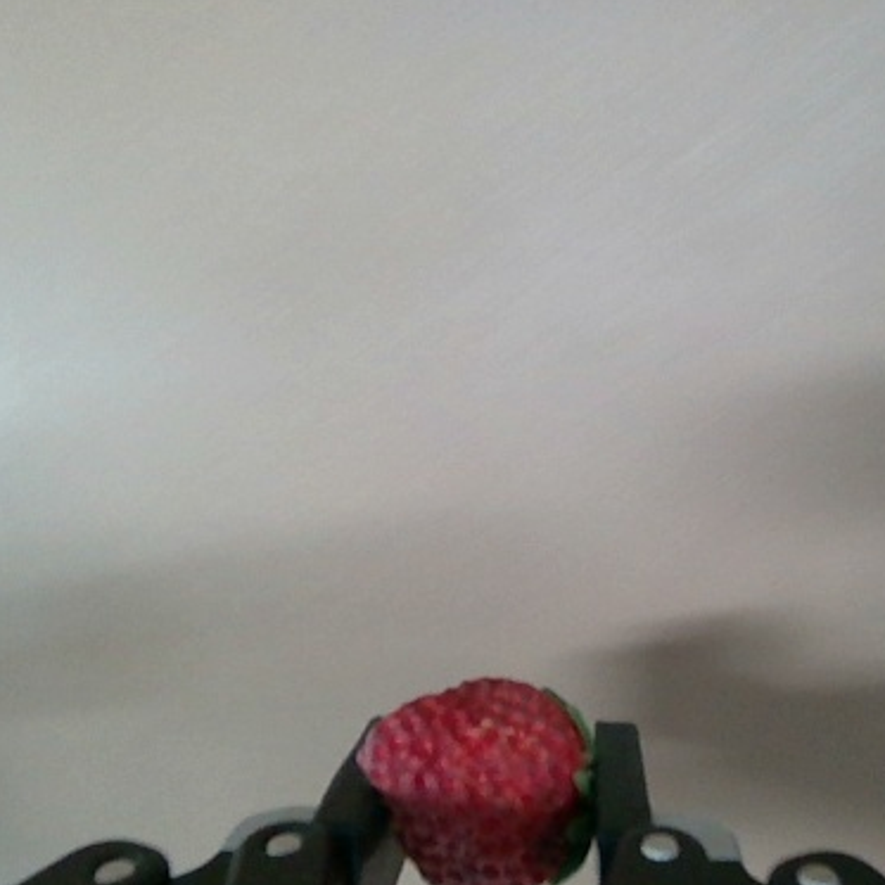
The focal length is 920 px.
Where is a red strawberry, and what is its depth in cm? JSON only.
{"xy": [478, 762], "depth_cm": 13.2}
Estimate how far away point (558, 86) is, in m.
0.19
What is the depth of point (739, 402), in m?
0.18
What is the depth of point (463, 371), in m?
0.21
